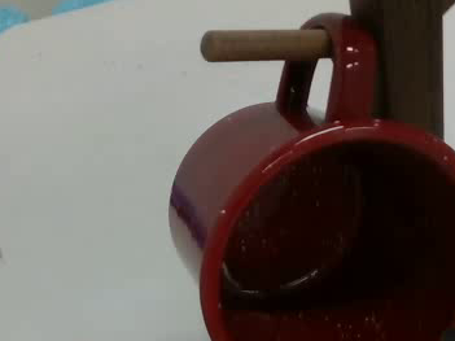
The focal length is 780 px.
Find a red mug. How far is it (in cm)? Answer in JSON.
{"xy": [332, 236], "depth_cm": 34.1}
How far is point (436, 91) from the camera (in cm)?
28.2
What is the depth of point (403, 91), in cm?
27.8
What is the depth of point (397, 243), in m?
0.313
